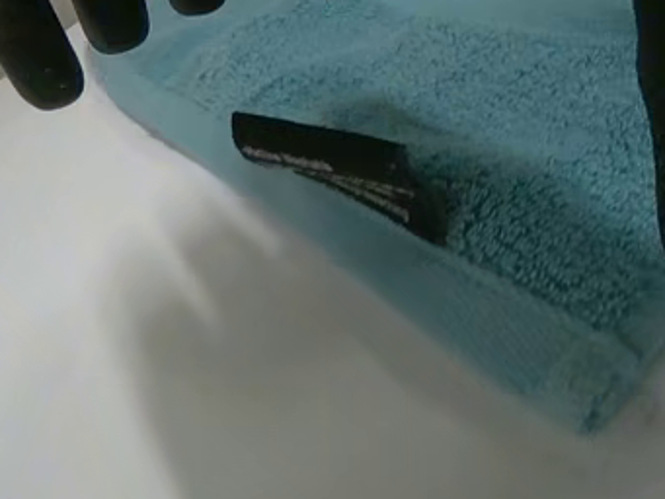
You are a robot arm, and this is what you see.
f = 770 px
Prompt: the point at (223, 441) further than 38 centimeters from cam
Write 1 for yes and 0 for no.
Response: 0

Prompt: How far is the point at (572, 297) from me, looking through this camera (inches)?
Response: About 5.3 inches

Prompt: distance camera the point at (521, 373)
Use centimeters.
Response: About 13.0 centimeters

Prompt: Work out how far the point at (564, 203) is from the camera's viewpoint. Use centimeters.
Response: About 15.1 centimeters

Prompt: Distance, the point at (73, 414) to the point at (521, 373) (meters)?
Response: About 0.119 meters

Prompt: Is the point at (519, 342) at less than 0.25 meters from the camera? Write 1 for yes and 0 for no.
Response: 1

